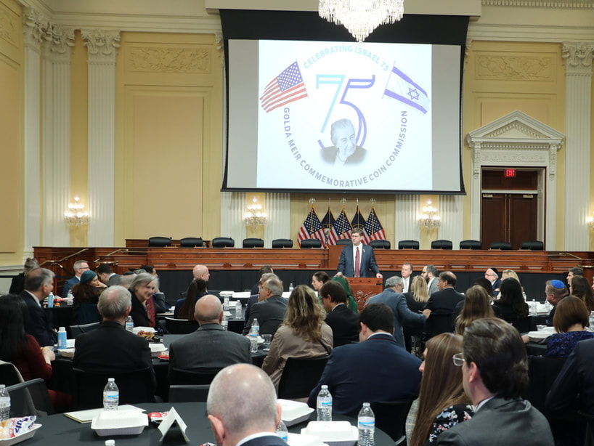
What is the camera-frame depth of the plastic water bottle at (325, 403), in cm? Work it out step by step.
Opposite edges: (325, 384), (323, 421)
Physical size across the line of sight ≈ 16.8 cm
Size in the image = √((325 − 323)² + (421 − 384)²) = 37 px
Focal length ≈ 670 px
Distance from the camera = focal length × physical size ÷ size in the image = 670 × 16.8 ÷ 37 = 304.2 cm
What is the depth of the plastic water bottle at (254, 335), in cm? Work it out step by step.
Opposite edges: (253, 318), (254, 352)
Physical size across the line of sight ≈ 28.2 cm
Size in the image = √((254 − 253)² + (352 − 318)²) = 34 px
Distance from the camera = focal length × physical size ÷ size in the image = 670 × 28.2 ÷ 34 = 555.7 cm
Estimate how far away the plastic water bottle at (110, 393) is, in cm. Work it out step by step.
Opposite edges: (110, 377), (110, 409)
Physical size across the line of sight ≈ 15.1 cm
Size in the image = 409 − 377 = 32 px
Distance from the camera = focal length × physical size ÷ size in the image = 670 × 15.1 ÷ 32 = 316.2 cm
